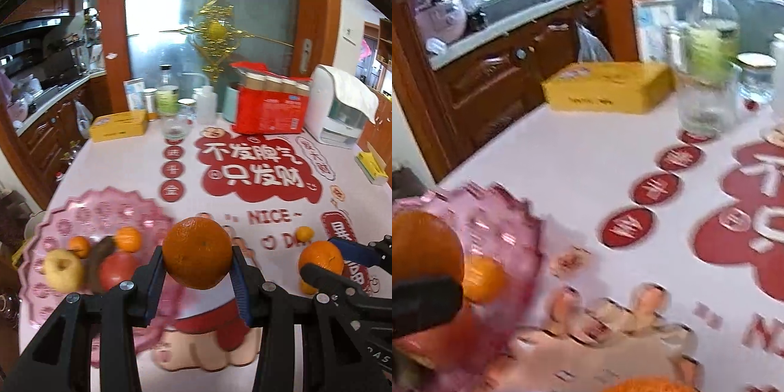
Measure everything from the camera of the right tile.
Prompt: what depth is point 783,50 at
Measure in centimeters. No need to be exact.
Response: 51 centimeters.

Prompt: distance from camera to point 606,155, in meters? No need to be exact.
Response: 0.54 meters.

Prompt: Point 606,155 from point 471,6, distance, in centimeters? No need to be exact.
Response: 123 centimeters.

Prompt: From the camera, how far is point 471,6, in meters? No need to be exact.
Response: 1.44 meters.

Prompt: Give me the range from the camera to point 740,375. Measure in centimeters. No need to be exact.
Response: 26 centimeters.

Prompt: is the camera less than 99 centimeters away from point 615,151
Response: Yes.

